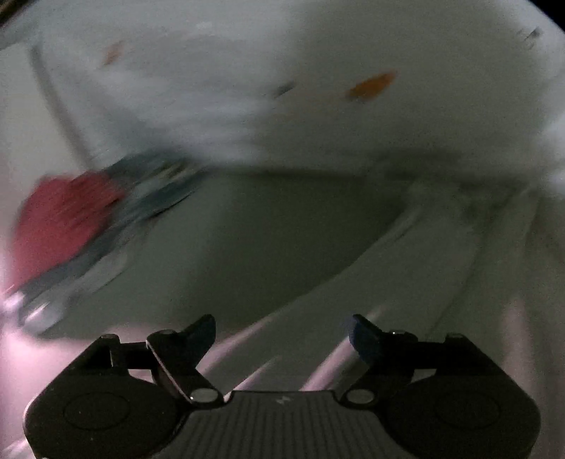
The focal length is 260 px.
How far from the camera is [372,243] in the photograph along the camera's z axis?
258 mm

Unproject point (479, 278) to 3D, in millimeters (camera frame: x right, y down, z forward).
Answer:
(190, 22, 199)

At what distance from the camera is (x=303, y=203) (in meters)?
0.323

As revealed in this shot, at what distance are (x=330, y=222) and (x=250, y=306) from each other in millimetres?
131

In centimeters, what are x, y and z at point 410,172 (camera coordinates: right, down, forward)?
(18.9, -12.1, 33.7)

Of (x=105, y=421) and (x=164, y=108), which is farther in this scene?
(x=164, y=108)

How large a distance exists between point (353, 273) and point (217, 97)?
0.328 meters

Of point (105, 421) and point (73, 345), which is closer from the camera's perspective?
point (105, 421)

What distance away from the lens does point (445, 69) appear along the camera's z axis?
0.718 ft

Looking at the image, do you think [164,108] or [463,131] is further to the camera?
[164,108]

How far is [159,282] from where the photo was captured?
0.273 meters

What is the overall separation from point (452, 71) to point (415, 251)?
24.4 cm

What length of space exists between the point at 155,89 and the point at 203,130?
12.3cm

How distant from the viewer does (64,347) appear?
0.224 m

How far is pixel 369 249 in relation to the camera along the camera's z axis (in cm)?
25.3

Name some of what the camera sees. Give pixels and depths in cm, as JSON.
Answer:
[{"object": "white sheet", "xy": [317, 53], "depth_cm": 26.2}]

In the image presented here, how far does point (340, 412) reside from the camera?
54mm

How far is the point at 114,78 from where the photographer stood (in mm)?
339
